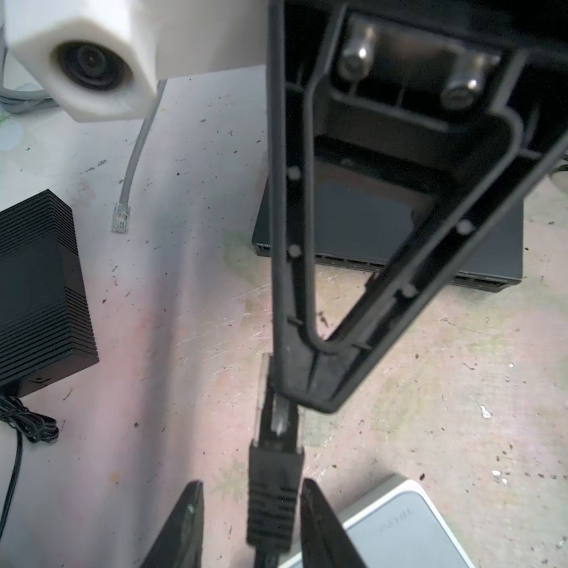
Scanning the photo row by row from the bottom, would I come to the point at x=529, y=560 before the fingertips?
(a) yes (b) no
(a)
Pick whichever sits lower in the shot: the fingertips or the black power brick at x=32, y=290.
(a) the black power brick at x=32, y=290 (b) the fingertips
(b)
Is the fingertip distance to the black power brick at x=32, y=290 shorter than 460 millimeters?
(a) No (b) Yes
(b)
